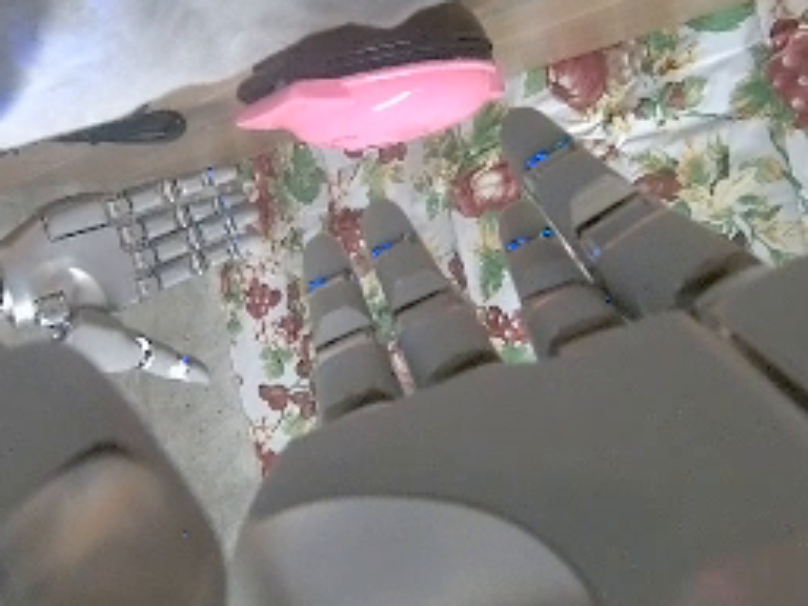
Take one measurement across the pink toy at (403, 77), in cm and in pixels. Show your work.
Physical span ≈ 13.6 cm
Edge pixels: (242, 112), (492, 59)
Span in pixels = √((492 - 242)² + (112 - 59)²) = 256 px
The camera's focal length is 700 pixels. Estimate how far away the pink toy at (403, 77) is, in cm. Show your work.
Depth = focal length × physical span / span in pixels = 700 × 13.6 / 256 = 37.2 cm
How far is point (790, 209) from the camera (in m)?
0.57
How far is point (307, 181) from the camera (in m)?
1.06
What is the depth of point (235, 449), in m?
1.25
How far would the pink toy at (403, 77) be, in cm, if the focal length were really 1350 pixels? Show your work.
Depth = focal length × physical span / span in pixels = 1350 × 13.6 / 256 = 71.7 cm
